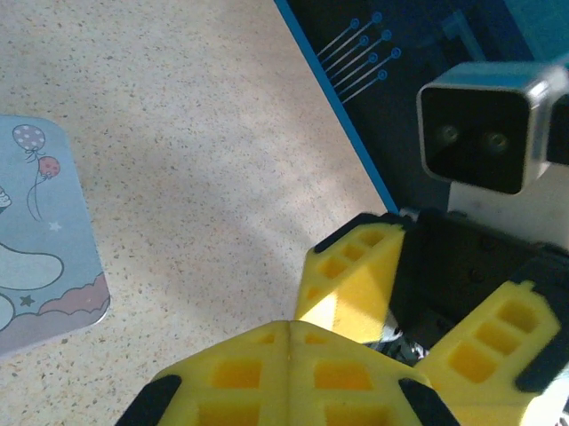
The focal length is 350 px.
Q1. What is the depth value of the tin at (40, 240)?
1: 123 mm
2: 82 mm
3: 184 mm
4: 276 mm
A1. 3: 184 mm

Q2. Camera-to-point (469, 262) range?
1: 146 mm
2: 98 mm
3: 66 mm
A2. 1: 146 mm

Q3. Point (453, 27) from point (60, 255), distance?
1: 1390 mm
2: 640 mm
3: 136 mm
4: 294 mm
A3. 2: 640 mm

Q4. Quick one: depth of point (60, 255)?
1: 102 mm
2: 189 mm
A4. 2: 189 mm

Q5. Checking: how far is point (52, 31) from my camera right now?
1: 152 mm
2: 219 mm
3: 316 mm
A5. 3: 316 mm

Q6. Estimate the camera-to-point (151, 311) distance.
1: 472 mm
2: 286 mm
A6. 2: 286 mm

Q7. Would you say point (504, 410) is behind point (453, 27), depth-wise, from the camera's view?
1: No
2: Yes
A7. 1: No

